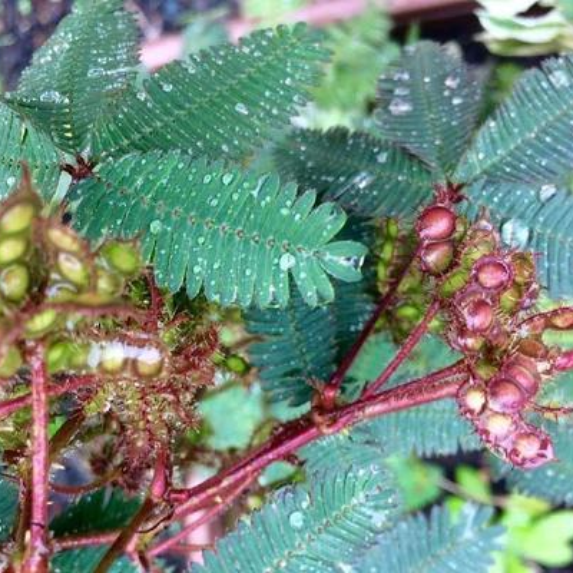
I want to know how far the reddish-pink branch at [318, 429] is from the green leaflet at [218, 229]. 3.4 centimeters.
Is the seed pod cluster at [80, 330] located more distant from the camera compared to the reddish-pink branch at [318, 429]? No.
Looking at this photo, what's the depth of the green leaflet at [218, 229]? 20.9 centimeters.
